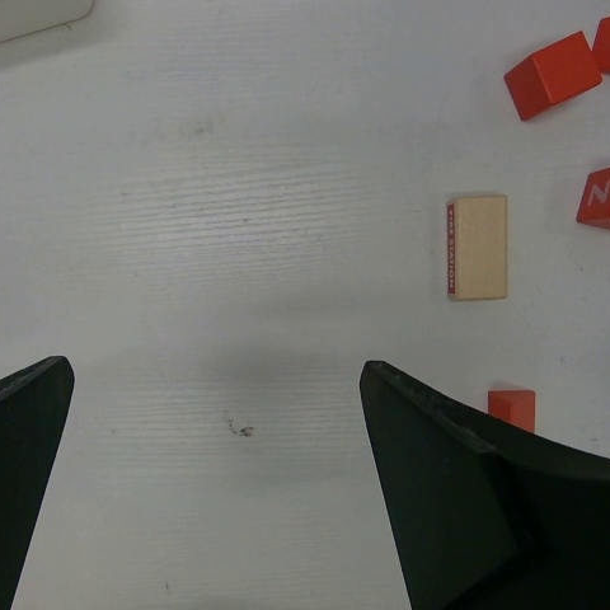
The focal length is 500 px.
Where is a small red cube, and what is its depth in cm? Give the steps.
Location: (562, 70)
Edge pixels: (539, 51), (564, 101)
Span in the image = sqrt((564 - 539)^2 + (101 - 51)^2) = 56 px
Actual span ≈ 2.9 cm
Distance = focal length * actual span / span in the image = 500 * 2.9 / 56 = 25.9 cm
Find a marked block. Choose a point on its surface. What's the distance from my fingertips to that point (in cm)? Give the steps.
Where the fingertips would meet: pixel (215, 369), depth ≈ 14.9 cm
Marked block: pixel (477, 219), depth ≈ 28.2 cm
Forward = object depth - fingertip depth = 28.2 - 14.9 = 13.3 cm
Right of the fingertips ≈ 14.4 cm
Down from the fingertips ≈ -7.1 cm
Total distance = sqrt(forward^2 + right^2 + down^2) = sqrt(13.3^2 + 14.4^2 + (-7.1)^2) = 20.8 cm
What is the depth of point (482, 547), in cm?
8.0
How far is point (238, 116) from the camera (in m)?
0.298
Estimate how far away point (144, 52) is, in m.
0.299
